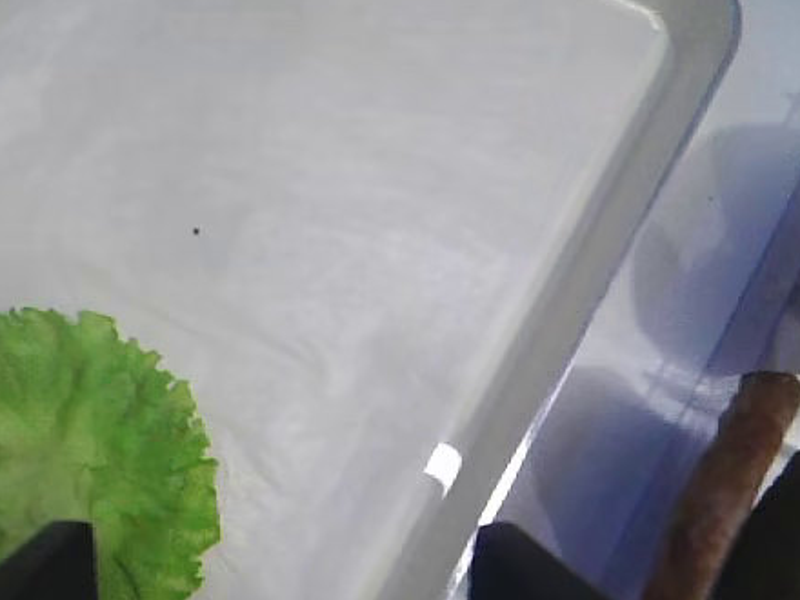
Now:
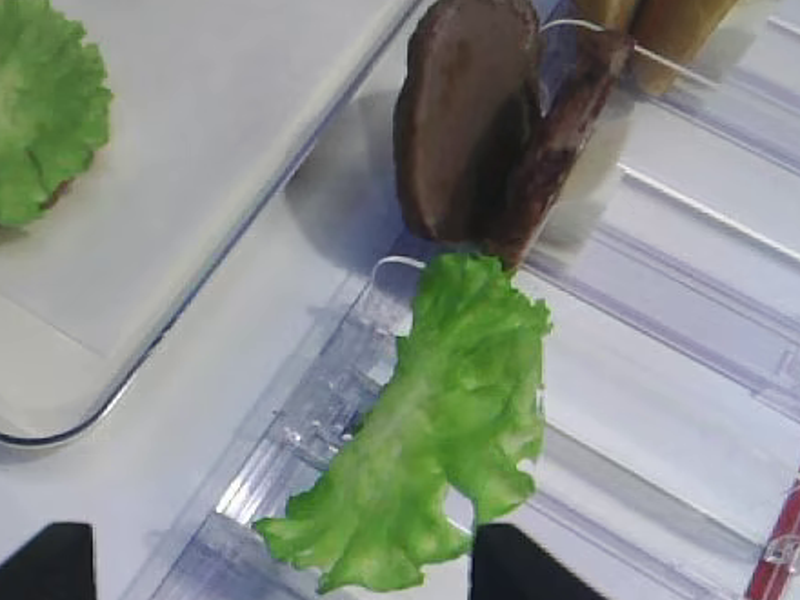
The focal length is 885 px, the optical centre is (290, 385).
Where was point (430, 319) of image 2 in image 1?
out of view
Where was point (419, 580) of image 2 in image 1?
out of view
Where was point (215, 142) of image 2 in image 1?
[344, 486]
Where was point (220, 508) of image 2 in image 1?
out of view
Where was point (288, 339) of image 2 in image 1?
out of view
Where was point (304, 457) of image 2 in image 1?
out of view
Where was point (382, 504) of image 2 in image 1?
out of view
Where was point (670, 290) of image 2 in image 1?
out of view
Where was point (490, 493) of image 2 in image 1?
out of view
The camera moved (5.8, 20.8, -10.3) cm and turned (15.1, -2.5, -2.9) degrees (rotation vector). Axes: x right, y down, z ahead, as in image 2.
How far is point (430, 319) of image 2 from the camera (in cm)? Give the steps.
Same point in image 1: out of view, so can't triangulate
Depth ≈ 27.6 cm
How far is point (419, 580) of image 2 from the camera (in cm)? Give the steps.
Same point in image 1: out of view, so can't triangulate
Depth ≈ 22.1 cm
